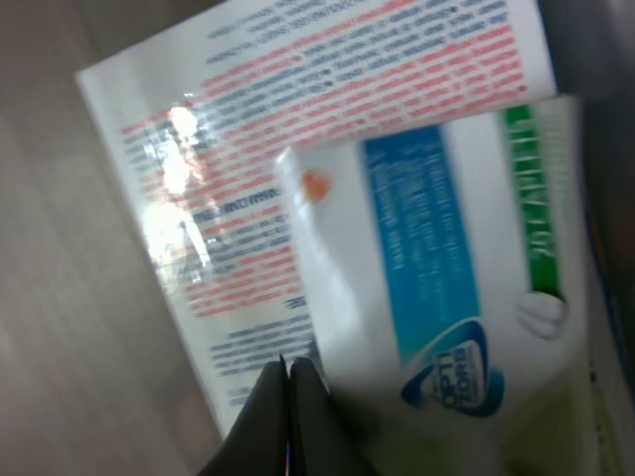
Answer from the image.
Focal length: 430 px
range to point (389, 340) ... 0.082 m
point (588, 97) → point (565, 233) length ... 0.039 m
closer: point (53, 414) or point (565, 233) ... Point (565, 233)
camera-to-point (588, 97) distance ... 0.098 m
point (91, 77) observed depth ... 0.098 m
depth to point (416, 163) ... 0.079 m
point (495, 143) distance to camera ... 0.077 m
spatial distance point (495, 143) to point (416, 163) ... 0.014 m
